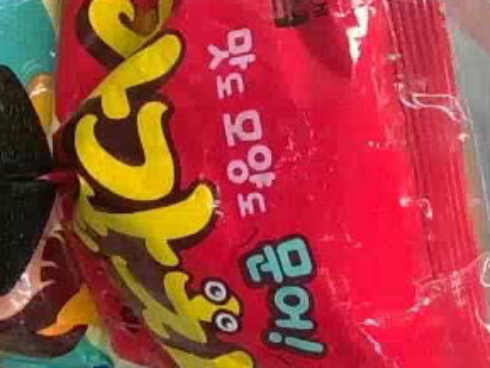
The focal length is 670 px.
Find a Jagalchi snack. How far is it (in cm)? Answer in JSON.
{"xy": [275, 217], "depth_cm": 14.4}
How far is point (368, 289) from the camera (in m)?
0.137
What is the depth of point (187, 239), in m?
0.158
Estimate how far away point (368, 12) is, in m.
0.140
